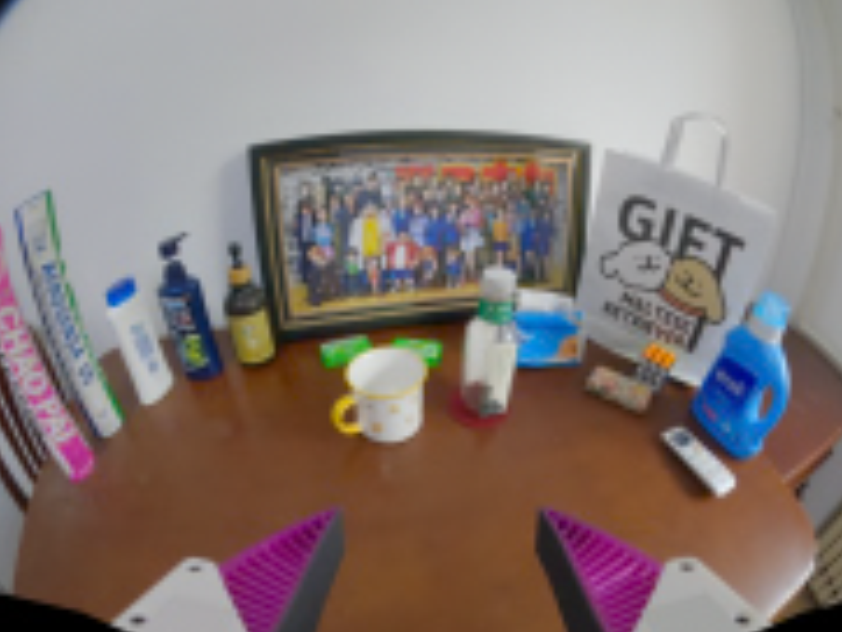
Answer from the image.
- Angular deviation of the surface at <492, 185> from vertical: 12 deg
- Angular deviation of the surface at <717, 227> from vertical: 3 deg
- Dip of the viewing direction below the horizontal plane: 30 deg
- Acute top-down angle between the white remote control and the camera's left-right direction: 73 deg
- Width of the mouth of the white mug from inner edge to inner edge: 8.4 cm
